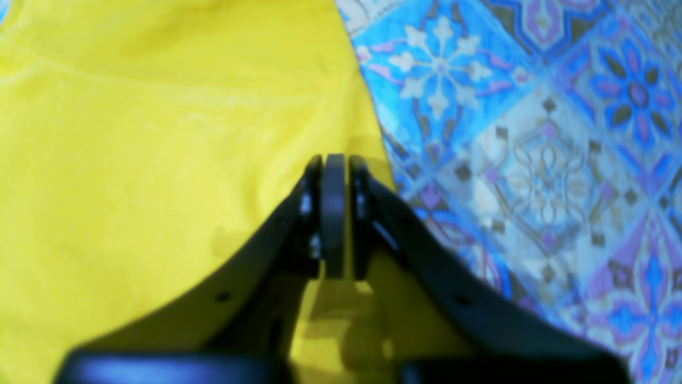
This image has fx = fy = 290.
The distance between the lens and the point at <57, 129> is 15 centimeters.
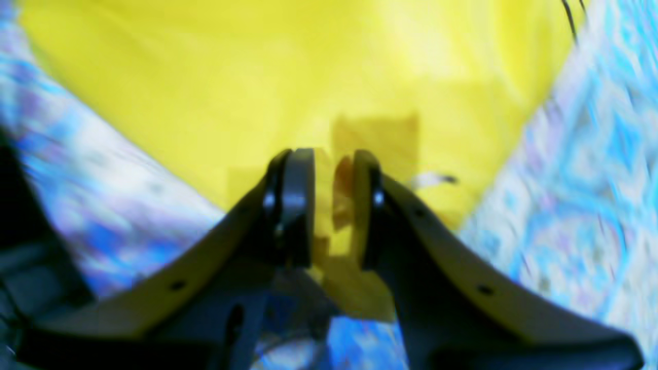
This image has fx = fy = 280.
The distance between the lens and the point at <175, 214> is 16 centimeters.
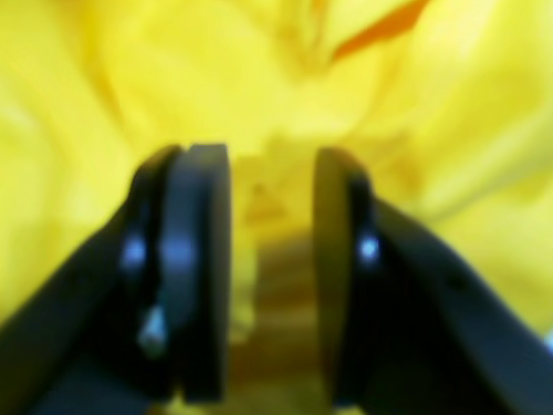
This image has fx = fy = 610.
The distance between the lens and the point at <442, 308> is 8 centimeters.
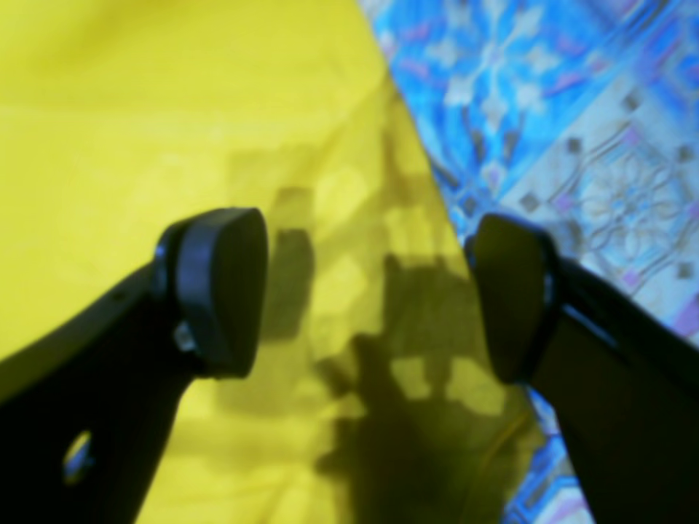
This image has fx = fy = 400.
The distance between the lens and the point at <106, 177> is 15 centimeters.
